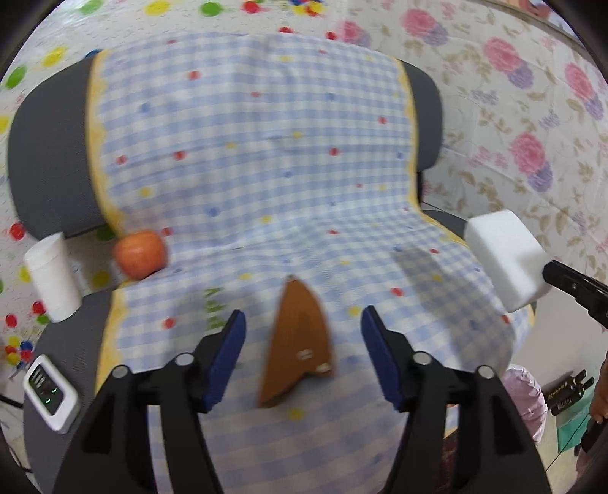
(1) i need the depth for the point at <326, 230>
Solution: 37.2cm from the camera.
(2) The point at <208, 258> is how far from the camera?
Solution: The camera is 31.2cm from the point at <208, 258>.
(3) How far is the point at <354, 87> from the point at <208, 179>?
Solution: It's about 30.0cm.
